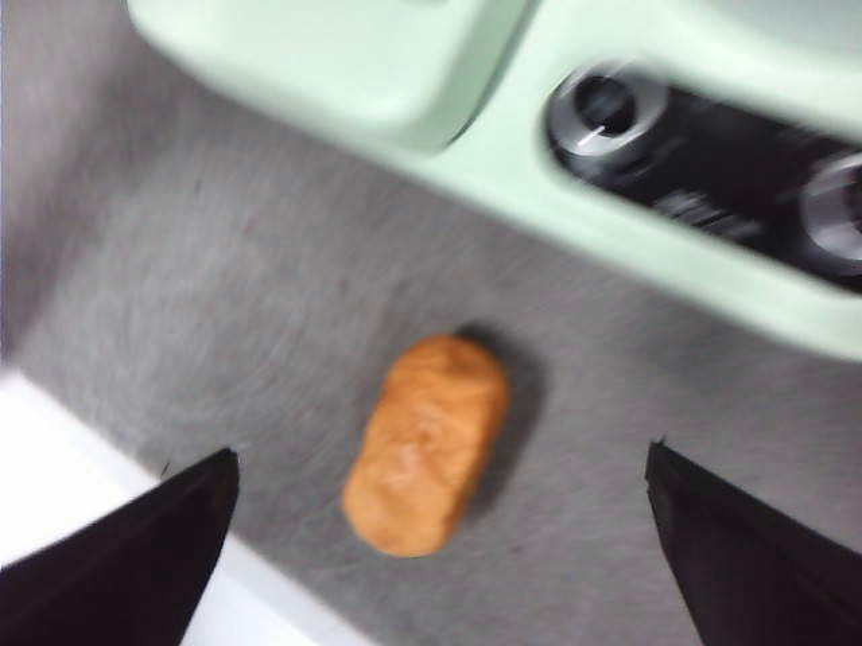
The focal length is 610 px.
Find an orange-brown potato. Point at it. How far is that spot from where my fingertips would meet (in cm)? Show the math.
Where the fingertips would meet: pixel (446, 466), depth ≈ 12.3 cm
Orange-brown potato: pixel (435, 420), depth ≈ 24.2 cm
Forward = object depth − fingertip depth = 24.2 − 12.3 = 11.9 cm
Right of the fingertips ≈ -0.3 cm
Down from the fingertips ≈ 1.0 cm
Distance = √(forward² + right² + down²) = √(11.9² + (-0.3)² + 1.0²) = 11.9 cm
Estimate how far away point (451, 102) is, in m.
0.23
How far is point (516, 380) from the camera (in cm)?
28.1
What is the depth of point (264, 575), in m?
0.31
